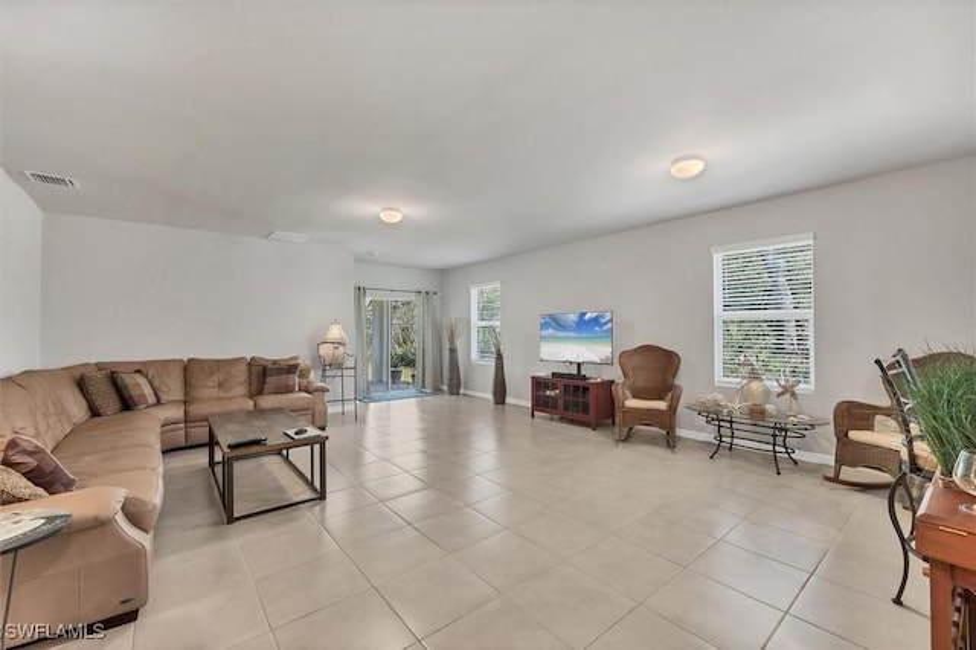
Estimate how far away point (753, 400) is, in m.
3.75
